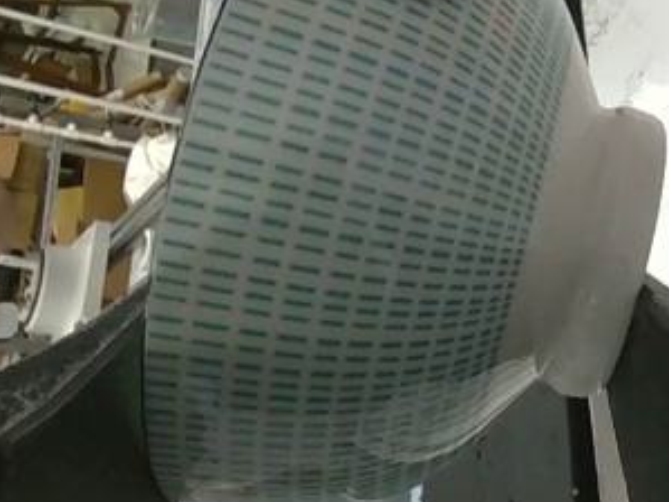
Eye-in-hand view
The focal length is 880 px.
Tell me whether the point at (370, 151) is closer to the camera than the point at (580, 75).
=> Yes
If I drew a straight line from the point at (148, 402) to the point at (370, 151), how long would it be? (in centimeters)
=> 4.2 cm
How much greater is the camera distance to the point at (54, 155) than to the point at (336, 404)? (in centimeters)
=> 361.8 cm
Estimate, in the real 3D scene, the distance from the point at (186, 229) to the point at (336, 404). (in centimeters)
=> 2.9 cm
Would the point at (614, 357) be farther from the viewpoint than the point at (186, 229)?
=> Yes
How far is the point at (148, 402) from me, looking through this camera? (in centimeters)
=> 11.4 cm
